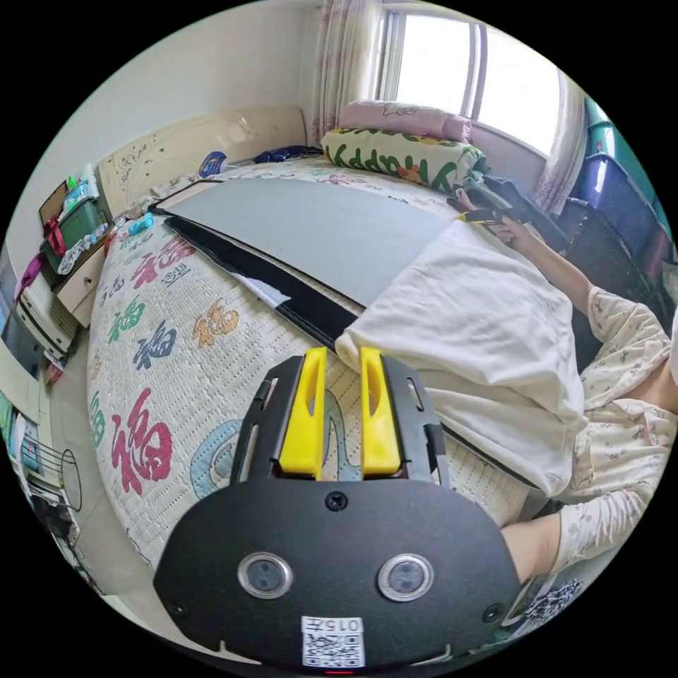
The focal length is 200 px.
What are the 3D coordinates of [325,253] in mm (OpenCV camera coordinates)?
(-30, -170, 343)

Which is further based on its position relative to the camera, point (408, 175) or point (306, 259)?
point (408, 175)

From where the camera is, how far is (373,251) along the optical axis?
13.99 inches

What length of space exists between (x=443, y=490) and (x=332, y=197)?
2.426ft

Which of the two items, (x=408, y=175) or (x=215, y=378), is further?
(x=408, y=175)

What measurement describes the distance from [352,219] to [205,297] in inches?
14.93

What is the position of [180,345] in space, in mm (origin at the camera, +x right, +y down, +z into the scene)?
(-242, 1, 239)

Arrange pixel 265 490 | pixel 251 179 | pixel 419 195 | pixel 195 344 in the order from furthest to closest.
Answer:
pixel 251 179
pixel 419 195
pixel 195 344
pixel 265 490

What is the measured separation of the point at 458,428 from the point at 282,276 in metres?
0.325

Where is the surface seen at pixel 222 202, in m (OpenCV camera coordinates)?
(-0.477, -0.574, 0.586)

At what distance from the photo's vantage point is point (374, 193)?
0.612m

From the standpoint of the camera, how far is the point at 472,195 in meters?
0.594

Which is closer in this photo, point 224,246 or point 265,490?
point 265,490

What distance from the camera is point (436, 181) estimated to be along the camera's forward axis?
82.9cm

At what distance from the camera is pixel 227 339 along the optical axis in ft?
0.804

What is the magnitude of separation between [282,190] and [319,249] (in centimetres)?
54.2

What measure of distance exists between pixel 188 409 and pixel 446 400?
0.298 meters

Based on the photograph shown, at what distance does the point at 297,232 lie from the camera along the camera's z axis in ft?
1.286

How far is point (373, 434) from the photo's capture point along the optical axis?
0.071 metres

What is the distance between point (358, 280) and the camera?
302mm

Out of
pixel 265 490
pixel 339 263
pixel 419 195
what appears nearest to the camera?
pixel 265 490

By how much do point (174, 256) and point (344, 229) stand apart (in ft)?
1.498

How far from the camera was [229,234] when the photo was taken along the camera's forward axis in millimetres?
398
